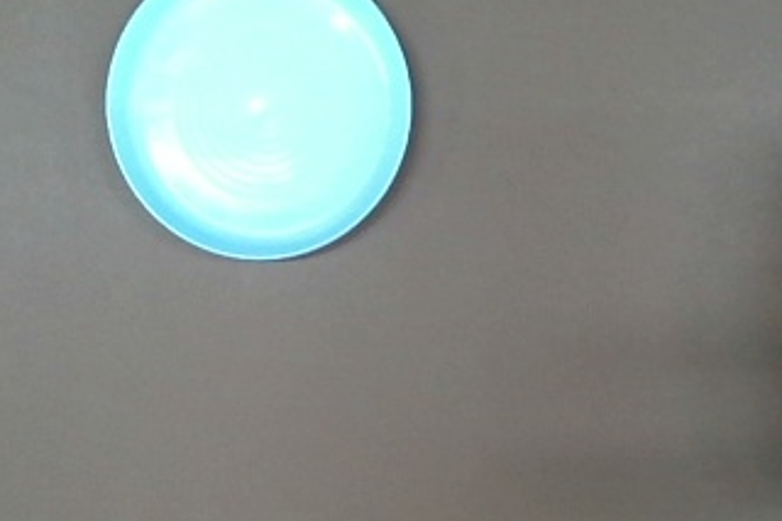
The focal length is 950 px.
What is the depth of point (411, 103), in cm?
59.1
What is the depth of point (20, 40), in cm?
58.7
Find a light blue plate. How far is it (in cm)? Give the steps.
Location: (257, 96)
Edges: (106, 103), (409, 103)
Span in pixels = 409 - 106 = 303 px
Real span ≈ 18.5 cm
Distance from the camera = focal length * real span / span in pixels = 950 * 18.5 / 303 = 58.0 cm
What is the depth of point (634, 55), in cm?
58.8
